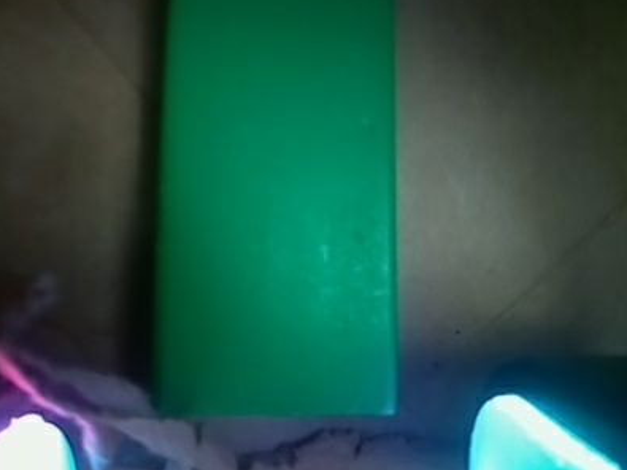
- 3D dist point [537, 26] to point [459, 116]: 0.028 meters
- depth at point [580, 69]: 0.116 meters
- point [132, 157] distance to camera: 0.096 meters
- depth of point [459, 116]: 0.109 meters
- measured depth of point [450, 111]: 0.109 meters
- distance from camera to point [537, 26]: 0.114 meters
- point [461, 123] z-depth: 0.109 meters
- point [461, 123] → point [576, 134] length: 0.027 meters
